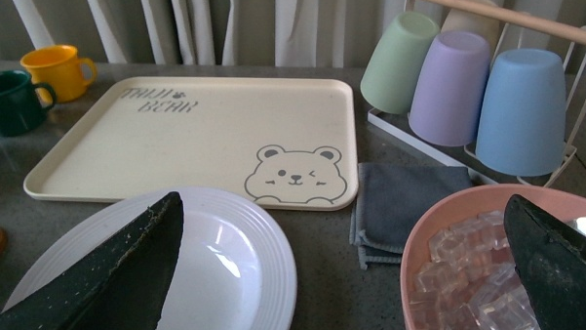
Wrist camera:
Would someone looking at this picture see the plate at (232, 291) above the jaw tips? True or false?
false
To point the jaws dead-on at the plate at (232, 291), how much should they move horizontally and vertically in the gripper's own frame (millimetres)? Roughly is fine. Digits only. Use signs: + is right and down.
(-75, +218)
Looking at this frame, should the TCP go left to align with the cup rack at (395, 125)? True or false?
false
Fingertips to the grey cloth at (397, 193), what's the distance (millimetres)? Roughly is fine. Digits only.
324
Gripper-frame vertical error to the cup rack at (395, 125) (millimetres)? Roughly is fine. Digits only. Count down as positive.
+201
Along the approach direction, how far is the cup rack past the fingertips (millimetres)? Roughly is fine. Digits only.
372
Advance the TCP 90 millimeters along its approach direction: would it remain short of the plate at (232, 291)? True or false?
true
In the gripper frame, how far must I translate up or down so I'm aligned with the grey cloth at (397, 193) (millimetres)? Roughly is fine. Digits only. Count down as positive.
+204
